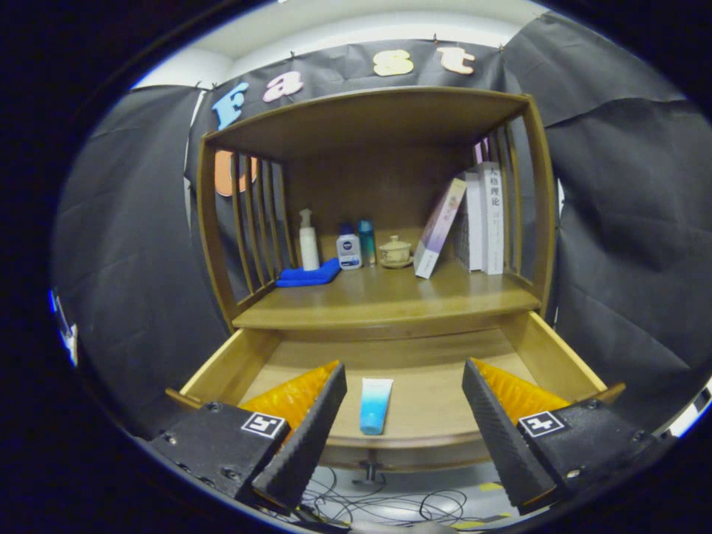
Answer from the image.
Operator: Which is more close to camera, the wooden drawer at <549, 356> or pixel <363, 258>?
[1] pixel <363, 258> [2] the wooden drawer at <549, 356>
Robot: 2
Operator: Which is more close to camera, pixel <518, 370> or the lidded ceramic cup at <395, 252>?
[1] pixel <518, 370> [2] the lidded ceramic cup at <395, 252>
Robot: 1
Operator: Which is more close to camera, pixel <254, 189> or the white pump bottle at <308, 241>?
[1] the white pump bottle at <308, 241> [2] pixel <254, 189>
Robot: 2
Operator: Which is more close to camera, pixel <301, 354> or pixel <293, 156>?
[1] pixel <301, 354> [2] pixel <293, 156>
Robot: 1
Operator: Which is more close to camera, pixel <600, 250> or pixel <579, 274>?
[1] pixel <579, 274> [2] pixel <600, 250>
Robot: 2
